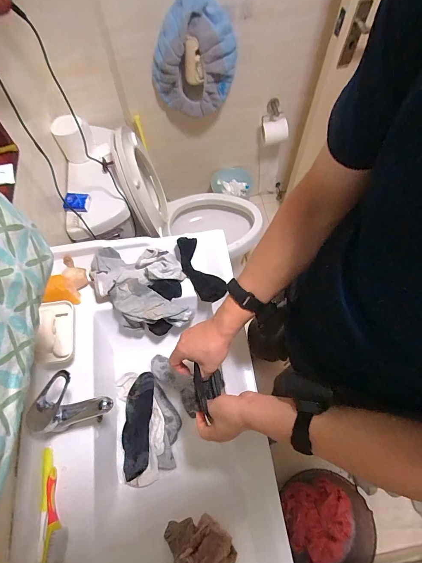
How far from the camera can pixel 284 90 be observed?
4.722ft

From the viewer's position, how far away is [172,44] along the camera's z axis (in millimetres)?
1166

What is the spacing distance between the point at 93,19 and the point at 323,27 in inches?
34.74

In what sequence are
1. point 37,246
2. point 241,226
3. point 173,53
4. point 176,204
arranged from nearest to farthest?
point 37,246
point 173,53
point 176,204
point 241,226

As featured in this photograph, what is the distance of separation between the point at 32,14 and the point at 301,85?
1.064 metres

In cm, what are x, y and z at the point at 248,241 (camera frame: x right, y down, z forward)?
(17.3, -17.2, 137.8)

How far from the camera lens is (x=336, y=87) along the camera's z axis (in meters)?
1.223

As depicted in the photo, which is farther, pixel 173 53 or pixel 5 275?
pixel 173 53

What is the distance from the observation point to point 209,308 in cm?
77.5

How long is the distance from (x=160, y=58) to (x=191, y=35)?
160 mm

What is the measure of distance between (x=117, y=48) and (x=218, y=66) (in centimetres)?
38.5

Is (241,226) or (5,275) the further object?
(241,226)

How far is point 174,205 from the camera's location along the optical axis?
4.864 feet

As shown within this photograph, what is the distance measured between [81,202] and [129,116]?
0.608 metres

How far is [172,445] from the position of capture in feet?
2.212

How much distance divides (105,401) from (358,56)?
1426 mm

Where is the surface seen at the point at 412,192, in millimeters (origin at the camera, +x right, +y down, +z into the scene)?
(260, -111, 392)

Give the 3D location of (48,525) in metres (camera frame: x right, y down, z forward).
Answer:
(-0.290, 0.436, 0.491)

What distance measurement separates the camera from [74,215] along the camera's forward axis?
0.972 metres

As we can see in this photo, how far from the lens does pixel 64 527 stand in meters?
0.501

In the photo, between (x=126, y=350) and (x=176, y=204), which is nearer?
(x=126, y=350)

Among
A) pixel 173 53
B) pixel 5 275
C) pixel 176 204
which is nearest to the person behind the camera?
pixel 5 275

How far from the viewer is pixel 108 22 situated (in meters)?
1.141
